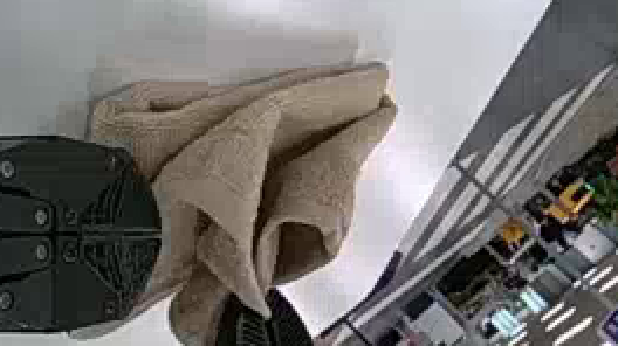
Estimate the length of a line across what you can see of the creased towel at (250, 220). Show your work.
Actual size ≈ 12.0 cm
Endpoints: (239, 88), (258, 312)
Size in the image = √((258 - 239)² + (312 - 88)²) = 225 px
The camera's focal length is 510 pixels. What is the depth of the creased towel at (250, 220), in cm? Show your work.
Depth = focal length × actual size / size in the image = 510 × 12.0 / 225 = 27.2 cm
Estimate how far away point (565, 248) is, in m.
9.378
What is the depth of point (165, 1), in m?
0.203
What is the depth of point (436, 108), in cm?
50.5
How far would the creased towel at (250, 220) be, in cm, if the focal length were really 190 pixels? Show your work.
Depth = focal length × actual size / size in the image = 190 × 12.0 / 225 = 10.1 cm
